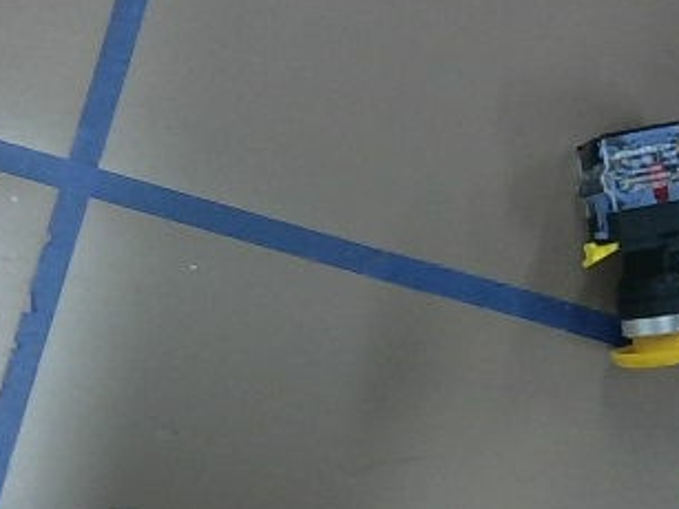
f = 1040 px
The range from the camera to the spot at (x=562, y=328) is 349 mm.
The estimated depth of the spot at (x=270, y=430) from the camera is 342 mm.
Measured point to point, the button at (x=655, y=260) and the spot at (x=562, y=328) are 42 mm apart.
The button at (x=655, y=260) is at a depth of 324 mm.
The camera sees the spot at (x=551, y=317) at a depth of 348 mm.
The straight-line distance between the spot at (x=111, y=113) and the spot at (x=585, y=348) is 175 mm.
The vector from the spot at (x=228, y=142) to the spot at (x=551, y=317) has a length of 123 mm.
